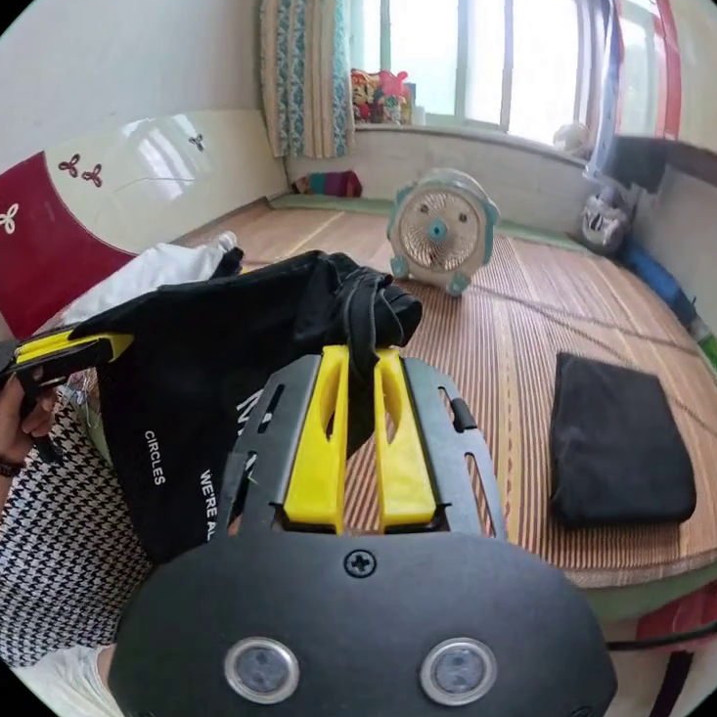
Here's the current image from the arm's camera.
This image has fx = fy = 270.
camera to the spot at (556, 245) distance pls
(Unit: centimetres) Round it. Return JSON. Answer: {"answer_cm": 121}
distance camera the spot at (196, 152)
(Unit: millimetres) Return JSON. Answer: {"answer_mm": 1027}
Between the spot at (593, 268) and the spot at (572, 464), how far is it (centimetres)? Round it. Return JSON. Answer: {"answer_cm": 121}
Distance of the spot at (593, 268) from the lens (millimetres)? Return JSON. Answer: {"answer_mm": 1001}
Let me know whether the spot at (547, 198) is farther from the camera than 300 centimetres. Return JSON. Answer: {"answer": false}
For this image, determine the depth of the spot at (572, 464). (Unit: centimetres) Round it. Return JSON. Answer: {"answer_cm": 35}
